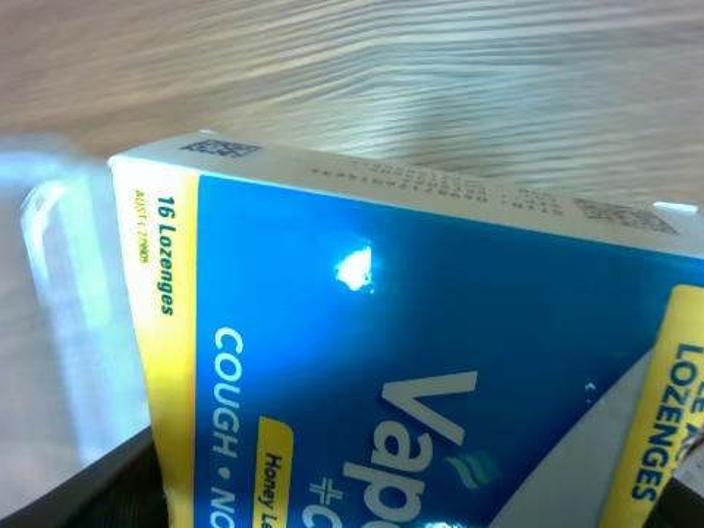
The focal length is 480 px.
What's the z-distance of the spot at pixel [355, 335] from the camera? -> 0.062 m
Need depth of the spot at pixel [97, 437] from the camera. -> 0.326 m
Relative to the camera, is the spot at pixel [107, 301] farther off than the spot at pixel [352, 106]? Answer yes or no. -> Yes
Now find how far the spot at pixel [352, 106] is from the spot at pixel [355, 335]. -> 0.206 m
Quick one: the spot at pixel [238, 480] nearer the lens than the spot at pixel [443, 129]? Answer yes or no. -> Yes
